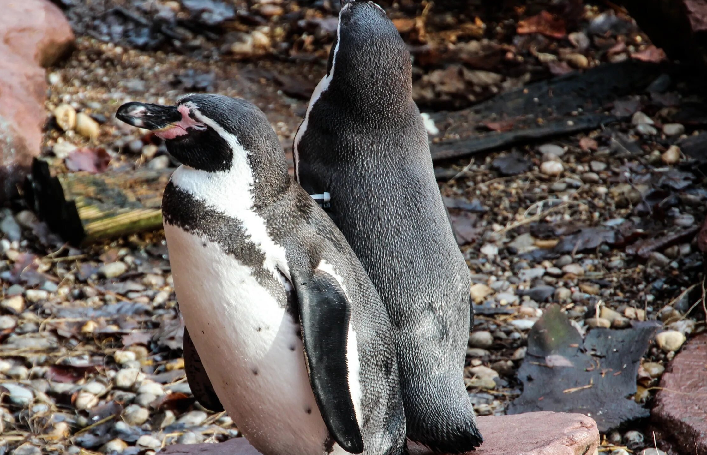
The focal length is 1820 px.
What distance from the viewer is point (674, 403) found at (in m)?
6.52

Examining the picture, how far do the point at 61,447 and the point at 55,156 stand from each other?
11.3 ft

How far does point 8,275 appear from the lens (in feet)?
28.3

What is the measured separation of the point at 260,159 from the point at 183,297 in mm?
427

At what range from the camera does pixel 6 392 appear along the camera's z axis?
23.3 ft

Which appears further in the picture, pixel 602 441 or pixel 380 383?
pixel 602 441

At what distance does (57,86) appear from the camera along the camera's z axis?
10890mm

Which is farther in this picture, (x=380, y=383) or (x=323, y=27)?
(x=323, y=27)

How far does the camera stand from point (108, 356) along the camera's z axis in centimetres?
778

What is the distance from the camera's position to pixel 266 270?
4379 millimetres

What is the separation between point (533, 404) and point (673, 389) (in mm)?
562

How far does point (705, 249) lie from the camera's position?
7675 millimetres

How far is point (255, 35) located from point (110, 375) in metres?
5.71

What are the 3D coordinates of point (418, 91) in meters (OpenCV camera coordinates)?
(0.41, -0.86, 11.45)

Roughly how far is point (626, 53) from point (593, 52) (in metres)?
0.25

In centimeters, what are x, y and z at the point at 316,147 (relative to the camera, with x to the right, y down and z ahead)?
(-11, -23, 533)

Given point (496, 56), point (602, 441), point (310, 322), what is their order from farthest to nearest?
point (496, 56) → point (602, 441) → point (310, 322)

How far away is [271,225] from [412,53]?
25.8 feet

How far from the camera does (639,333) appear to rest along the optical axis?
7497mm

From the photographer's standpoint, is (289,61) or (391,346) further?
(289,61)

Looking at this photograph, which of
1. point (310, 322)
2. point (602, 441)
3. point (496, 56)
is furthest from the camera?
point (496, 56)

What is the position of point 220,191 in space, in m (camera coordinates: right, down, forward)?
(-0.31, -0.09, 4.31)

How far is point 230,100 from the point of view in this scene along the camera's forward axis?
14.3 ft
